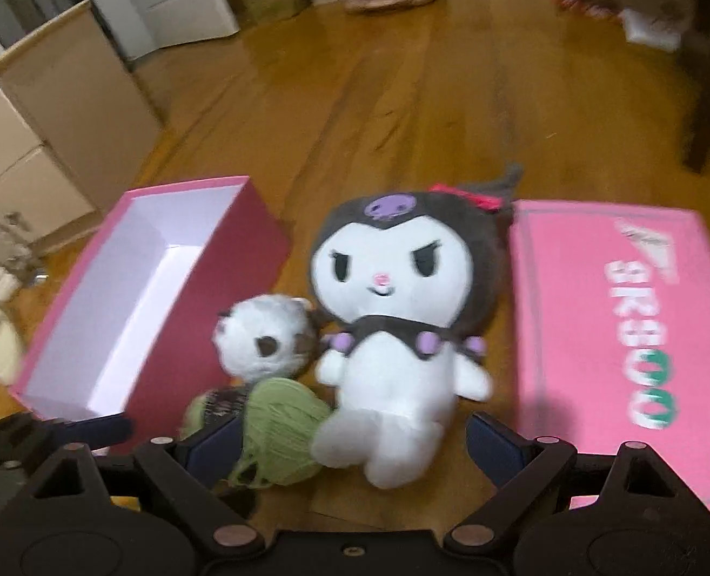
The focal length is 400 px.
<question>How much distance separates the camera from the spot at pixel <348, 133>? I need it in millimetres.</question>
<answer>580</answer>
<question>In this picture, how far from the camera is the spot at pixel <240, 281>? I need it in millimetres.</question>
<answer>375</answer>
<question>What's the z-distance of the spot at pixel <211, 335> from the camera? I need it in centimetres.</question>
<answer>33.9</answer>
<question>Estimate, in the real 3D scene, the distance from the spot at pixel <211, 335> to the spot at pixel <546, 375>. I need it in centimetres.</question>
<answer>27.4</answer>
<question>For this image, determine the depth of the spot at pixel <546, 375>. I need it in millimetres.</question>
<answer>252</answer>
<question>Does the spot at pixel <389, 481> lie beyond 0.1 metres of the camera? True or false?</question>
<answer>true</answer>
